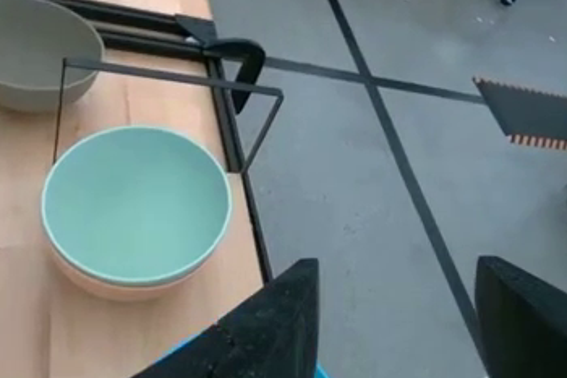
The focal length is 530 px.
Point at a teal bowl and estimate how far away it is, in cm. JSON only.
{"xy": [136, 198], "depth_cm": 48.3}
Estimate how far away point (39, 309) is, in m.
0.48
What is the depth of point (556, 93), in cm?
338.0
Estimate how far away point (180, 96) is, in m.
0.72
